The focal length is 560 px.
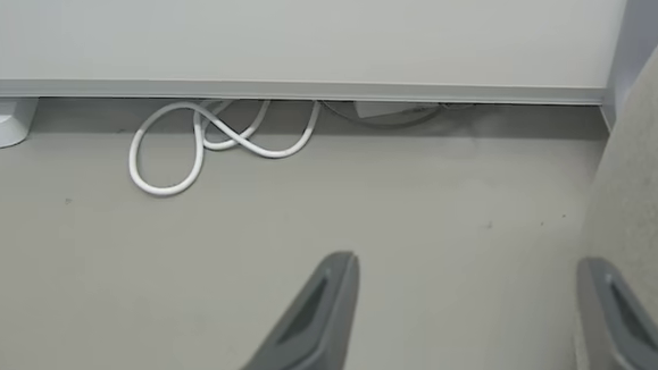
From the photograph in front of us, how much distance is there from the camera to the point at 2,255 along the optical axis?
592 mm

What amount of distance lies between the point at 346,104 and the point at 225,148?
0.148 meters

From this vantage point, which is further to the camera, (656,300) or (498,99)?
(498,99)

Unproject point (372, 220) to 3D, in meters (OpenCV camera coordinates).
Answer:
(0.042, 0.035, 0.557)

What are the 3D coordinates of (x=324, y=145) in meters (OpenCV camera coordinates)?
(-0.004, -0.044, 0.656)

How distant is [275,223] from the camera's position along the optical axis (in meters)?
0.573

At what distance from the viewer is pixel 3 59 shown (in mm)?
653

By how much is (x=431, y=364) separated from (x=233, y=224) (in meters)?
0.250

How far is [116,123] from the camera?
73.5 cm

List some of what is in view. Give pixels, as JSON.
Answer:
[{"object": "white cable coil", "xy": [203, 141]}]

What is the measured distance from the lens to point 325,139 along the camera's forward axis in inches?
26.19

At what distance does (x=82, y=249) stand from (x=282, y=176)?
0.196m

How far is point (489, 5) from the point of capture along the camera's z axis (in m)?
0.510

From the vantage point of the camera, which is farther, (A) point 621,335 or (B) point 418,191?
(B) point 418,191

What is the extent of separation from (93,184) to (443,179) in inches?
14.35

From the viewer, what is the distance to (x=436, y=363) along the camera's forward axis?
0.428m

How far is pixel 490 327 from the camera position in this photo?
0.443 meters

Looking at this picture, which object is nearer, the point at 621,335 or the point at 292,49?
the point at 621,335
